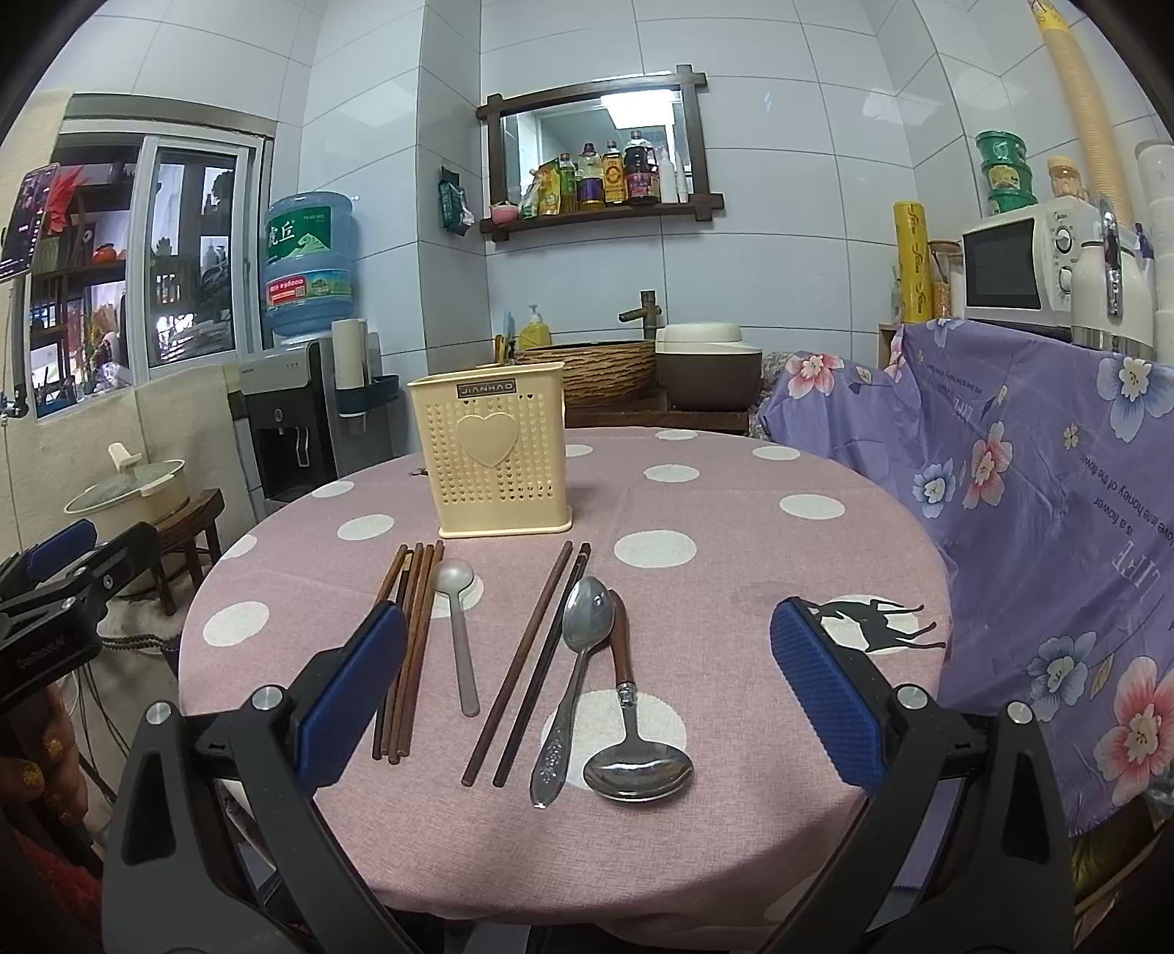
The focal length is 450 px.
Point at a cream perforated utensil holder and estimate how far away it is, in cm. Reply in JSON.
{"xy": [494, 456], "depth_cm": 40.3}
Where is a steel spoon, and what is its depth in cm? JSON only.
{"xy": [580, 661], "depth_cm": 24.6}
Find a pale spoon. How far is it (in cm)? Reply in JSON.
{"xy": [459, 624], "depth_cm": 28.9}
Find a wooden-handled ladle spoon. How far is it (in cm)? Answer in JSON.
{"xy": [632, 720], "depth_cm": 20.3}
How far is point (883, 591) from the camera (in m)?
0.27
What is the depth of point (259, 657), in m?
0.24
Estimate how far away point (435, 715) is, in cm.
21.0
